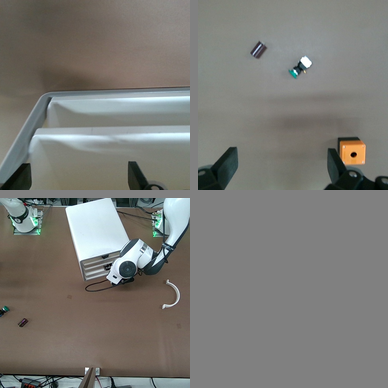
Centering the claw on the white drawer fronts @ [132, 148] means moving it 5.6 cm right and 1.0 cm up.
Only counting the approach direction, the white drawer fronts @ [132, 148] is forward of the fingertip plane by 2.0 cm.
